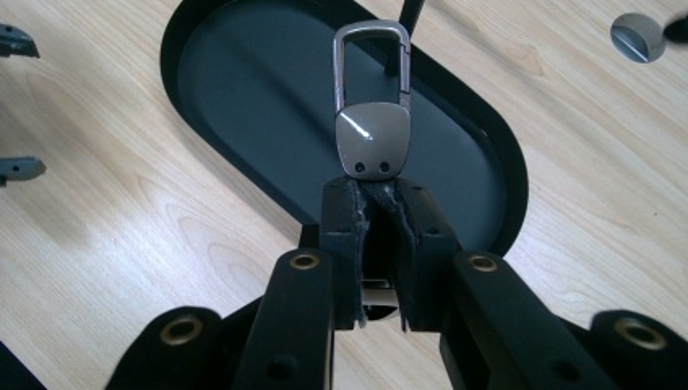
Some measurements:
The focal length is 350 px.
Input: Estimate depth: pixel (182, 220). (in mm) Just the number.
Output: 259
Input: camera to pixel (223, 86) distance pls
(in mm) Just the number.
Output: 279
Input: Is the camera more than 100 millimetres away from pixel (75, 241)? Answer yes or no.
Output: Yes
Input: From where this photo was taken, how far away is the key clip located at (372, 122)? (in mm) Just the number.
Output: 105
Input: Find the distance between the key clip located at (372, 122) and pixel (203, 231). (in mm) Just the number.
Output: 196
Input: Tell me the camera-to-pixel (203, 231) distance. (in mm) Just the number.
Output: 258
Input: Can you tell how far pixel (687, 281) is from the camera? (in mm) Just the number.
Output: 271
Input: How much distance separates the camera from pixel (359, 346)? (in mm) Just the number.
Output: 248
